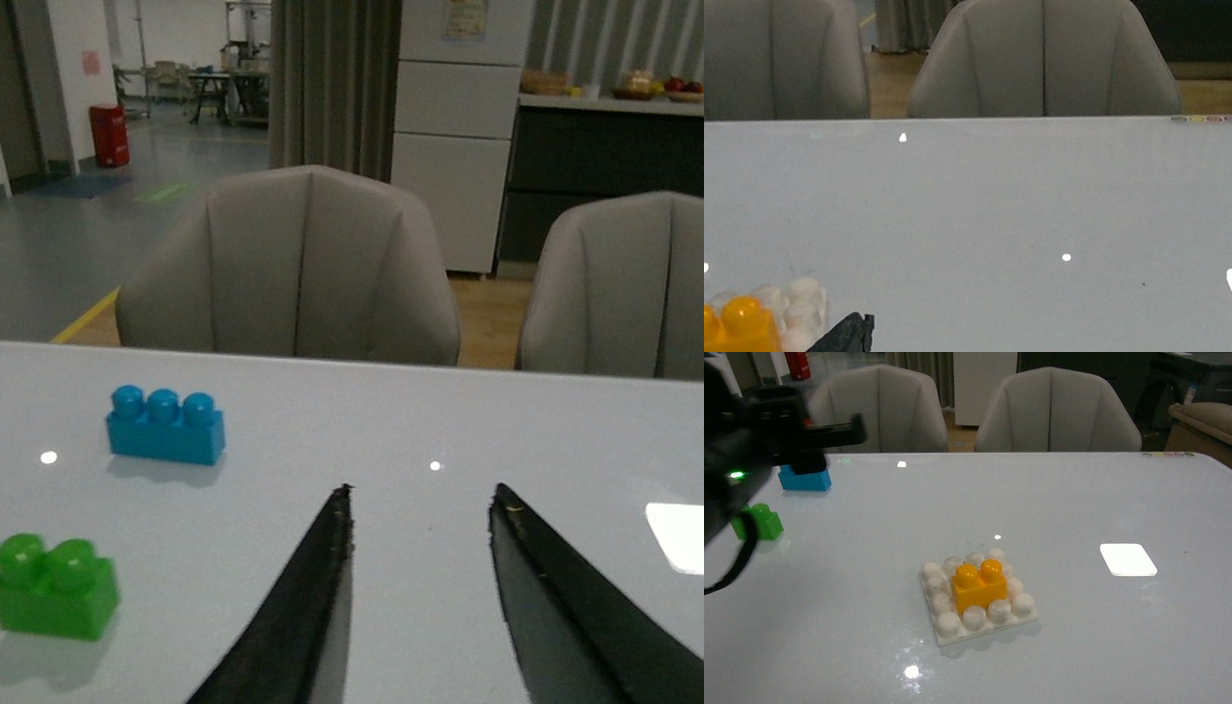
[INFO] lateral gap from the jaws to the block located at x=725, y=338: 9 inches left
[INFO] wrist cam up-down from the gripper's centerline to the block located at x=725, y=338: 8 inches down
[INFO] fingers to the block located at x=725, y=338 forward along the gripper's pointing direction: 8 inches
